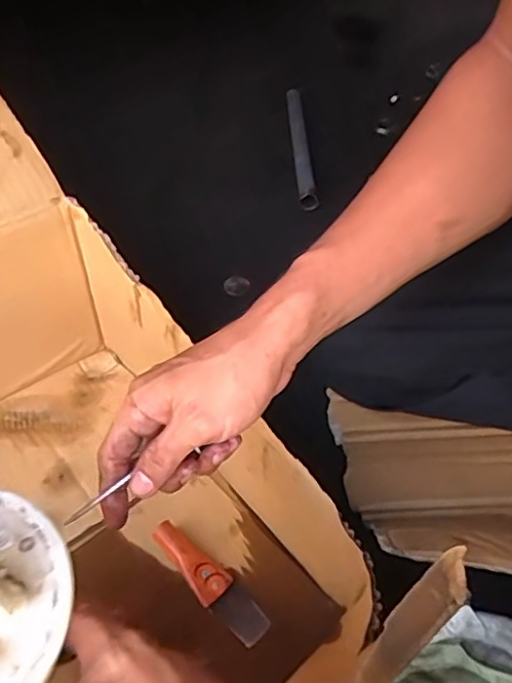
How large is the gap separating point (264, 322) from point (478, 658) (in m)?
0.27

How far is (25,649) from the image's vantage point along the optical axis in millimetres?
257

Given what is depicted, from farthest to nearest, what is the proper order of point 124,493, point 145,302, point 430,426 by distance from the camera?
point 430,426, point 145,302, point 124,493

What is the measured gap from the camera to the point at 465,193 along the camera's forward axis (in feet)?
1.33

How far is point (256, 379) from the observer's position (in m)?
0.37

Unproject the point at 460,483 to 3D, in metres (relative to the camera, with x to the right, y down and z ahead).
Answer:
(0.193, 0.134, 0.589)

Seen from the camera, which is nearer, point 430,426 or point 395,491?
point 395,491

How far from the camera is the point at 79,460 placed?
23.73 inches

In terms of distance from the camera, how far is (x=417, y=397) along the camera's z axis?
1.957 feet

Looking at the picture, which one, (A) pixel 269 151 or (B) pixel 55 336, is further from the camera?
(A) pixel 269 151

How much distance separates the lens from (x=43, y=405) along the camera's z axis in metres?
0.66

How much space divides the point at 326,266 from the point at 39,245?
13.15 inches

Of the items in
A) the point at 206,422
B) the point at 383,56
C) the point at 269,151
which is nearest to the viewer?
the point at 206,422

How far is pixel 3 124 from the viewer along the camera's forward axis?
1.938 ft

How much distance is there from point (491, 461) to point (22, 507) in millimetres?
468

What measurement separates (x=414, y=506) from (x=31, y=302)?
0.42m

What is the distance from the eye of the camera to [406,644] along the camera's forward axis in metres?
0.32

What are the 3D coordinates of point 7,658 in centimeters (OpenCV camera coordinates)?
(-10.1, 13.0, 25.5)

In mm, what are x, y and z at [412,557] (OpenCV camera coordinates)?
(108, 149, 428)

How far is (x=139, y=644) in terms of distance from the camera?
274 millimetres

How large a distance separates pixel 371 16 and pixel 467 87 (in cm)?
124.2

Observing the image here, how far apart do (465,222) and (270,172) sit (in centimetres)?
85.2
